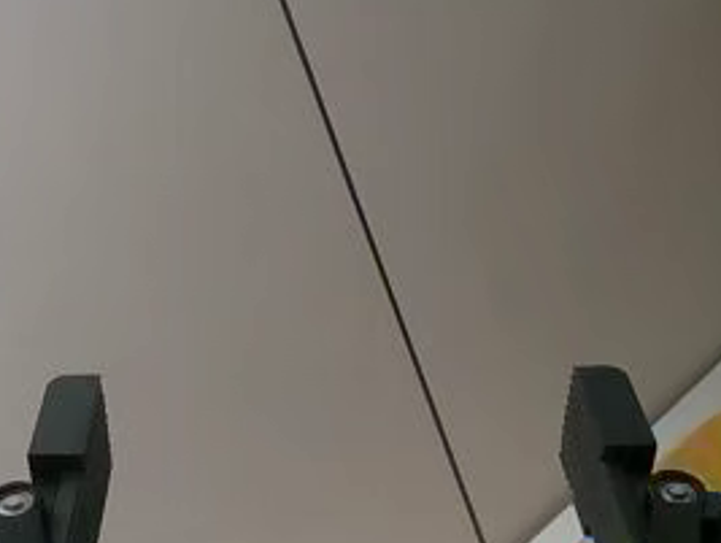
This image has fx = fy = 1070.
What is the depth value of pixel (233, 438)?
A: 23.6 in
B: 49.4 in
C: 216.6 in
D: 103.5 in
A: 23.6 in
what's the gap in depth from pixel (371, 449) to pixel (671, 176)
A: 9.6 in
B: 35.0 in
C: 5.1 in
D: 18.4 in
C: 5.1 in
What is the depth value of pixel (284, 171)?
A: 42.6 in
B: 23.3 in
B: 23.3 in
Tell me how far into the scene pixel (560, 90) sits, measured from the camera.
A: 28.0 in
B: 43.2 in
A: 28.0 in
Taking depth into account, what's the distance between pixel (560, 90) and pixel (155, 484)?
A: 14.4 in
B: 6.7 in
A: 14.4 in
Now find how far pixel (371, 449) is from pixel (233, 438).
A: 4.0 in
B: 2.2 in
A: 4.0 in
